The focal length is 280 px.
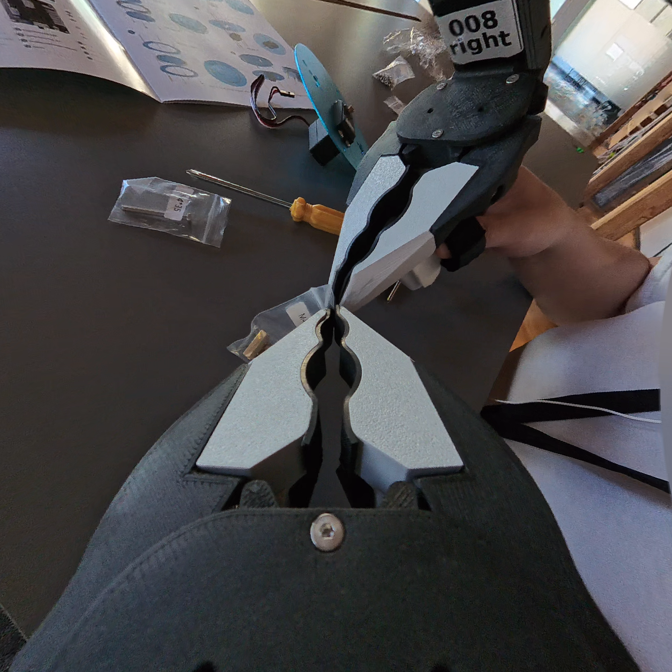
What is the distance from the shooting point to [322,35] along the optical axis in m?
0.425

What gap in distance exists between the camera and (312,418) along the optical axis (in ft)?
0.251

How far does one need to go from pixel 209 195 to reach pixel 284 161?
9.5 centimetres

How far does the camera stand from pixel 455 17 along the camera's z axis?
0.455 ft

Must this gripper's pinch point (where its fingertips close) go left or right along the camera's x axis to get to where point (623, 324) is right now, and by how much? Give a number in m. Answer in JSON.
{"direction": "right", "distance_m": 0.204}

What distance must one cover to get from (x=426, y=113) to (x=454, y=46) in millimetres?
32

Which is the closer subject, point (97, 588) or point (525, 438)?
point (97, 588)

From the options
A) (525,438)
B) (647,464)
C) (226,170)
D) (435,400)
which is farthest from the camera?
(226,170)

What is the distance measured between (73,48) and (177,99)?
2.53 inches

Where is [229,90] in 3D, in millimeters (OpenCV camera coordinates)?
(-102, -233, 268)

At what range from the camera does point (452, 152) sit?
151 millimetres

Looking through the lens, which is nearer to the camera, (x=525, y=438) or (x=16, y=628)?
(x=16, y=628)

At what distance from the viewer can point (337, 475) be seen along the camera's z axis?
15.0 centimetres

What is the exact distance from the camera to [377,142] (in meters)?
0.181

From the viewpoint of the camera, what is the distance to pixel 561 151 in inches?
25.54

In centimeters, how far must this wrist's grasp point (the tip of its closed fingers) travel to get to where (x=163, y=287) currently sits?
9.8

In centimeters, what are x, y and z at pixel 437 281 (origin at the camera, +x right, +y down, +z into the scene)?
(9.4, -5.0, 26.0)

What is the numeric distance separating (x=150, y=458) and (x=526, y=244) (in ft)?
0.802

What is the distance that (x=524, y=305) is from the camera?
0.296m

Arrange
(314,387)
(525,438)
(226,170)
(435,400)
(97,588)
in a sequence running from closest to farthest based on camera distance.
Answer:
1. (97,588)
2. (435,400)
3. (314,387)
4. (525,438)
5. (226,170)

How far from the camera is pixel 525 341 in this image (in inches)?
85.26

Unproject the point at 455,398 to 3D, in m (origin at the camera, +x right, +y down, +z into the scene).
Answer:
(0.035, 0.018, 0.082)

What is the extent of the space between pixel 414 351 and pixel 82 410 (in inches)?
7.54

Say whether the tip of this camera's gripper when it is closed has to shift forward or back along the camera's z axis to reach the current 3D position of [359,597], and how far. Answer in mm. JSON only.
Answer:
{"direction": "back", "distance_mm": 110}

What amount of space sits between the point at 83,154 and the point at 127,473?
196 mm

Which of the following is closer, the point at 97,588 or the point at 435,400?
the point at 97,588

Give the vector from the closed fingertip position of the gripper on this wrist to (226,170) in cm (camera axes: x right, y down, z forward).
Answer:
(-8.5, -11.5, 6.8)
